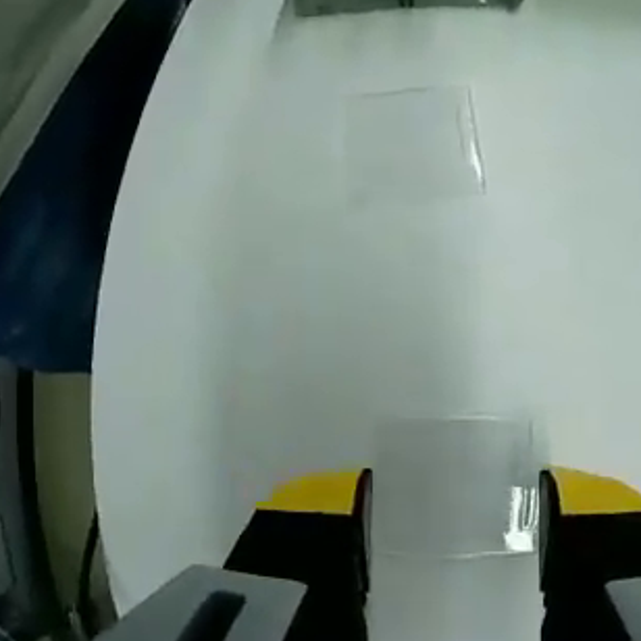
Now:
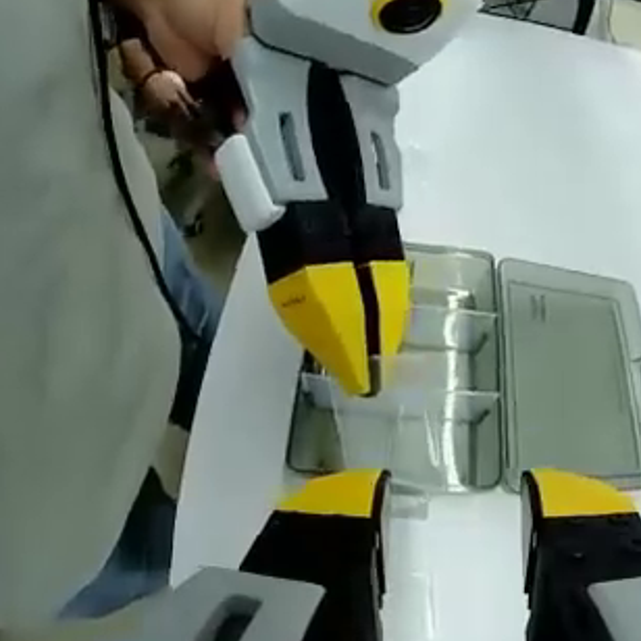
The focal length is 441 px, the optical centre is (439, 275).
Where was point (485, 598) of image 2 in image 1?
[555, 115]
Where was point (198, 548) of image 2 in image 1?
[160, 126]
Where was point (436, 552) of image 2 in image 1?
[474, 59]
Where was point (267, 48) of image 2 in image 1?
out of view
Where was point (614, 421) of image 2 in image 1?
out of view
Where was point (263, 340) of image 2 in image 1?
out of view
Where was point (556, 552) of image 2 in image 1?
on the gripper
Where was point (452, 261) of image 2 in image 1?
out of view
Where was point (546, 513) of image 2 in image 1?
on the gripper
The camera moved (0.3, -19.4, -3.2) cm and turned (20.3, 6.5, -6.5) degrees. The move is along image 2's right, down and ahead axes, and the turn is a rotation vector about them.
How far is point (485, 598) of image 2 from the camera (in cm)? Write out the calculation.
Same point in image 1: (555, 115)
Lens distortion: too large to triangulate
Estimated depth: about 21.3 cm
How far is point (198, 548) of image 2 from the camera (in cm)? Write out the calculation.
Same point in image 1: (160, 126)
Lens distortion: too large to triangulate
Estimated depth: about 20.2 cm
